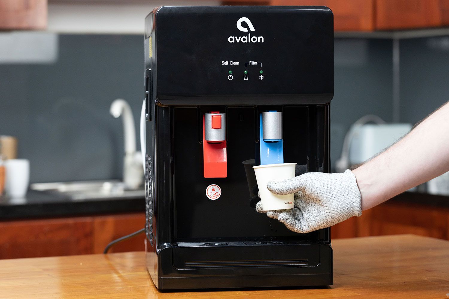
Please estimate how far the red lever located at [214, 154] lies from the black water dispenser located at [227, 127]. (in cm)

6.1 centimeters

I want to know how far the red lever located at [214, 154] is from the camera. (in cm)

150.1 centimeters

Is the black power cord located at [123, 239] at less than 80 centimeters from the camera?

no

